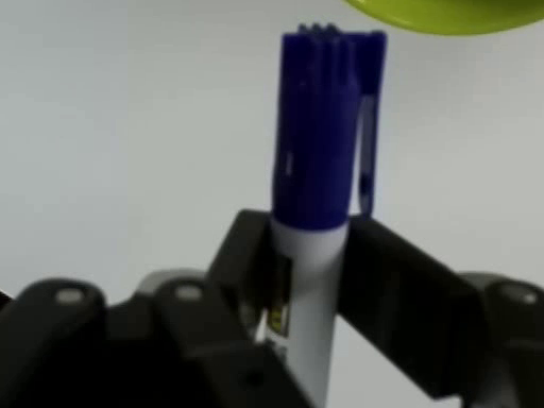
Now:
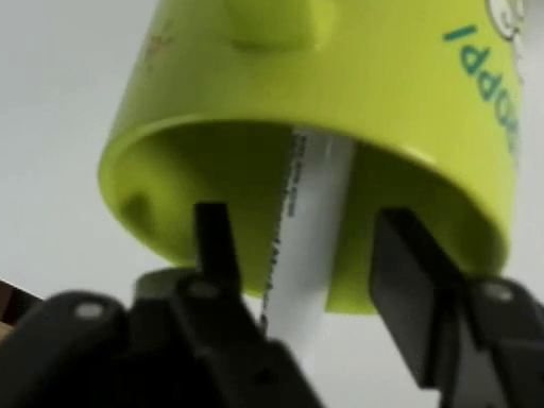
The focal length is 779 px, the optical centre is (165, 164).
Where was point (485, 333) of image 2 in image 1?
on the gripper
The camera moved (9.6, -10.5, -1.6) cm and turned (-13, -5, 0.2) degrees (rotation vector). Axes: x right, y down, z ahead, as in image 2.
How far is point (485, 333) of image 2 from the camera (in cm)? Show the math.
In image 1: it moves with the camera, so can't triangulate
Depth by eye ≈ 11.5 cm
